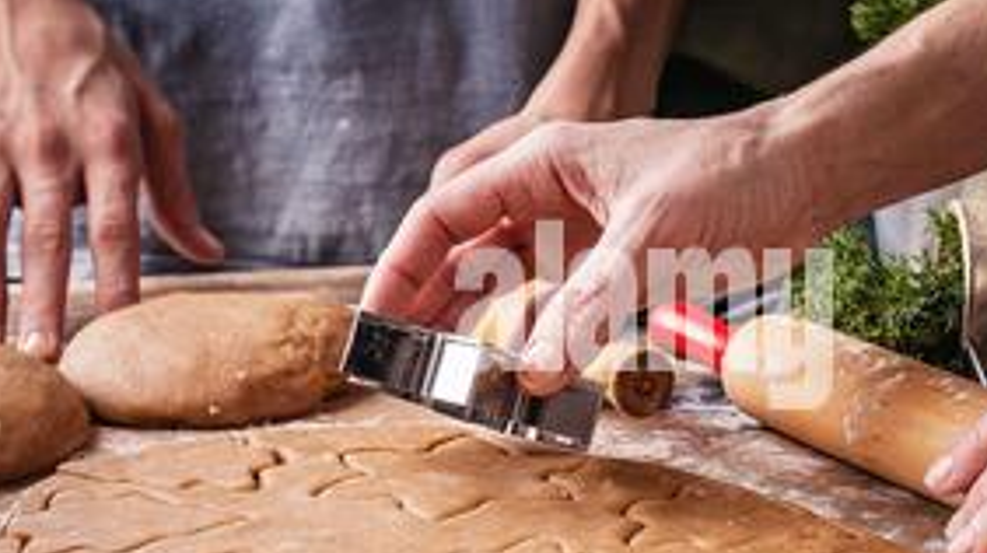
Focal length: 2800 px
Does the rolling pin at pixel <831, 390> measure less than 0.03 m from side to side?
No.
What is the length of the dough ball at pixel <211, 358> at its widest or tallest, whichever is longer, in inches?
5 in.
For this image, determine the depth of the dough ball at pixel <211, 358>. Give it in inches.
50 in.
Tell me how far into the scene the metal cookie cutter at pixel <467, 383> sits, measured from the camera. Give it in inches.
46 in.
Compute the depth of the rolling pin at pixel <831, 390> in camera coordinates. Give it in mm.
1232 mm.
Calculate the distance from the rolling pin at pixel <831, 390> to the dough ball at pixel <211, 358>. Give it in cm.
28 cm.
